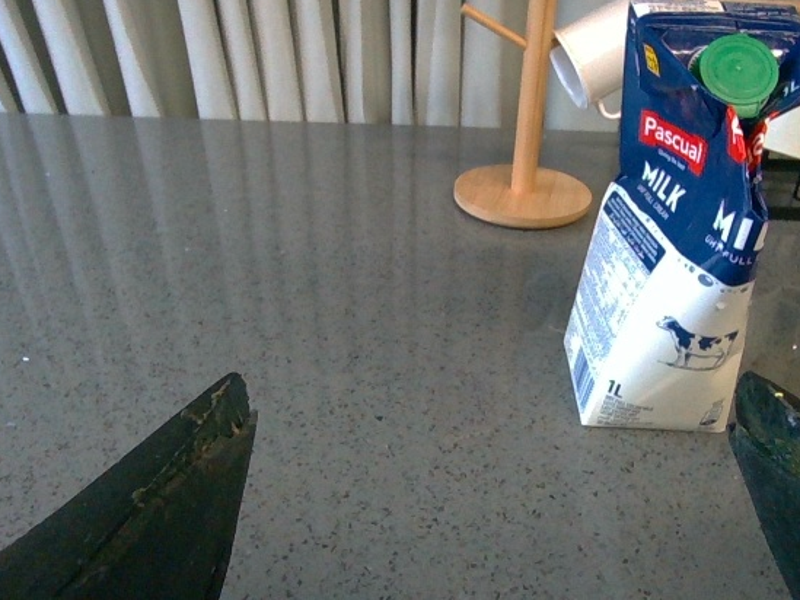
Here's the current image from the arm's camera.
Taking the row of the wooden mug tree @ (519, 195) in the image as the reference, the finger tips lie below it.
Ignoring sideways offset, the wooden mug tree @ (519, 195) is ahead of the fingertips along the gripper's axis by 40.8 cm.
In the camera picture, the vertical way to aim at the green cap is up.
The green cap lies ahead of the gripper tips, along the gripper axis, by 14.8 cm.
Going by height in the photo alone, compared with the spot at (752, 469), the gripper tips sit higher.
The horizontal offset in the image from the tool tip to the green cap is 10.9 cm to the right.
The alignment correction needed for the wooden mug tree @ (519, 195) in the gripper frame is 7.2 cm to the right and 14.4 cm down.
